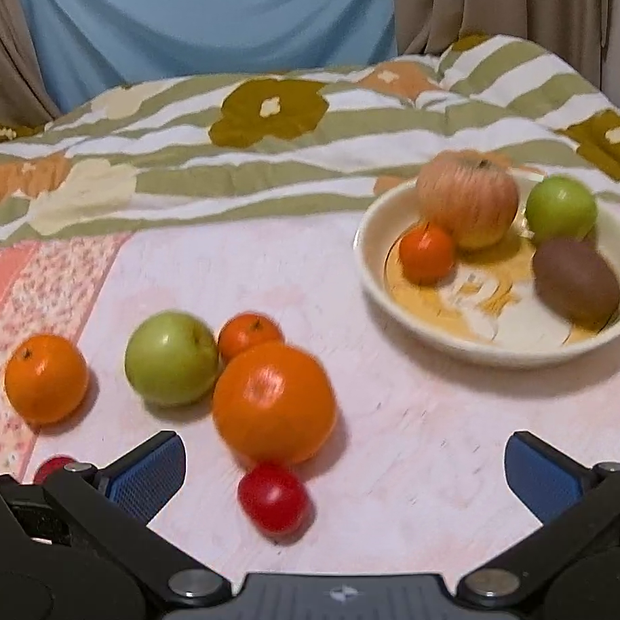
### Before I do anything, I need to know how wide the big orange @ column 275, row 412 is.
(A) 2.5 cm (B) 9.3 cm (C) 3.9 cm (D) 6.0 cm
D

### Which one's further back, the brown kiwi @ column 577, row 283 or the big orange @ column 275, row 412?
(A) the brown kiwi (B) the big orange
A

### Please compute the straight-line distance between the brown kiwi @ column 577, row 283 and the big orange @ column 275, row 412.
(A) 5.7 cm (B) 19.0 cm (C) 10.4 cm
B

